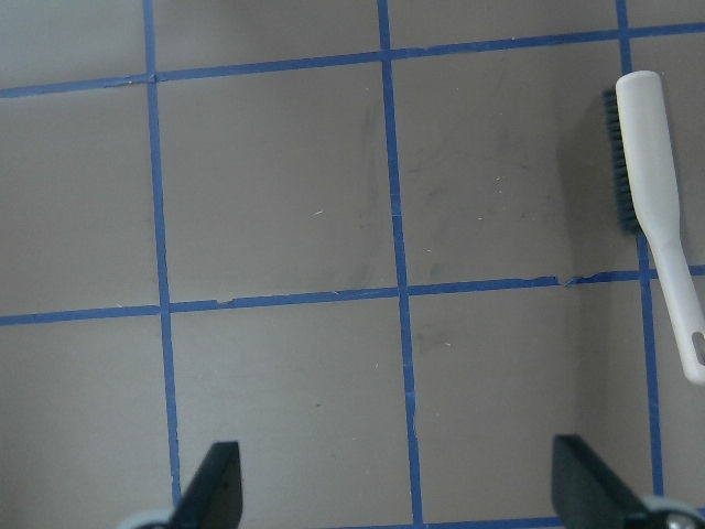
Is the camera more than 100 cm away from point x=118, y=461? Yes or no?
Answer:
no
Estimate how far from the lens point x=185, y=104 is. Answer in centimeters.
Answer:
roughly 52.6 cm
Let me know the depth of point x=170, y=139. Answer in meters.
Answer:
roughly 0.527 m
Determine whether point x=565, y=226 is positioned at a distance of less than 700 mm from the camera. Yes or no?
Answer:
yes
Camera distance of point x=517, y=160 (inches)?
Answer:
roughly 20.0 in
